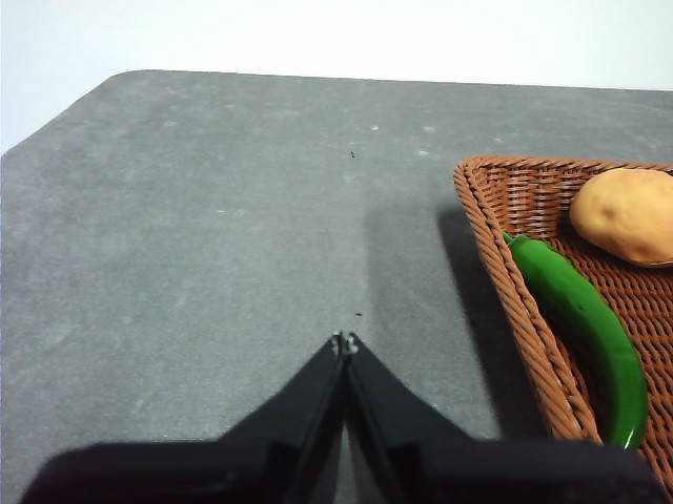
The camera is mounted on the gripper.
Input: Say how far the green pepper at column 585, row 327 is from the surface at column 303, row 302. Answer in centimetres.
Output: Roughly 16.5cm.
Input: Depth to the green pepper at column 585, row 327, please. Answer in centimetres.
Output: Roughly 25.4cm.
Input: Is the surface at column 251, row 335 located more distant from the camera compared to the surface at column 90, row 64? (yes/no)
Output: No.
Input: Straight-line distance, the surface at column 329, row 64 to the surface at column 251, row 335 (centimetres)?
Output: Roughly 54.3cm.
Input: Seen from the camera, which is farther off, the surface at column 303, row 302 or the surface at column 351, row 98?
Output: The surface at column 351, row 98.
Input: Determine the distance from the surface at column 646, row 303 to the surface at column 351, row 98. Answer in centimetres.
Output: Roughly 46.0cm.
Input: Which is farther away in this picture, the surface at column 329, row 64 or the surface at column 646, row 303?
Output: The surface at column 329, row 64.
